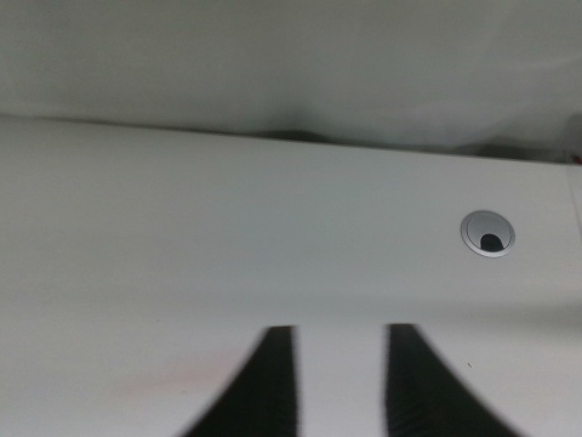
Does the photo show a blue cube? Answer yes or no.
no
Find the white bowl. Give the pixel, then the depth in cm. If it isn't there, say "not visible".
not visible
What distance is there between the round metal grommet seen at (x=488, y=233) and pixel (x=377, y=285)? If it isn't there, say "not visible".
It comes to 14.0 cm.
